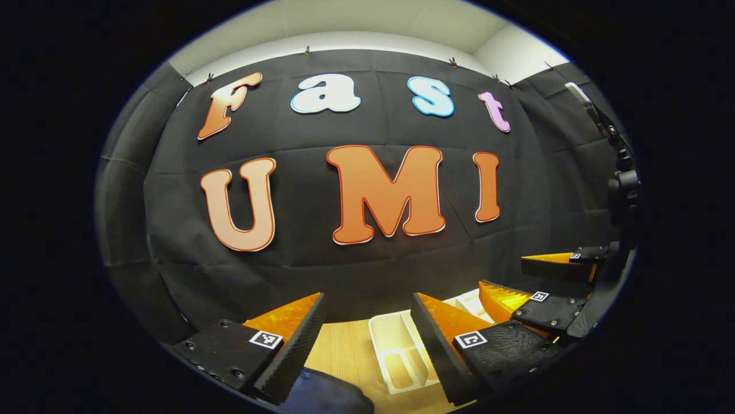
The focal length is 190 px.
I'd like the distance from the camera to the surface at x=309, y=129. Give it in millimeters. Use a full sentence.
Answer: The surface at x=309, y=129 lies at roughly 489 mm from the camera.
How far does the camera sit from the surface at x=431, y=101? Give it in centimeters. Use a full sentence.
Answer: The distance between the lens and the surface at x=431, y=101 is 51.6 cm.
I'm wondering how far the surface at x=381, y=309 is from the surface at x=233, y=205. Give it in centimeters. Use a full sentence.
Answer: The real-world distance between the surface at x=233, y=205 and the surface at x=381, y=309 is approximately 66.4 cm.
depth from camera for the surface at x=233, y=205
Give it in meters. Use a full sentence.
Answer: In this image, the depth of the surface at x=233, y=205 is roughly 0.481 m.
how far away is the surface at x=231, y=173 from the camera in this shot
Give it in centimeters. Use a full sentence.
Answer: The surface at x=231, y=173 sits 46.3 cm from the camera.
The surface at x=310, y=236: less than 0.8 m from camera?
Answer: Yes.
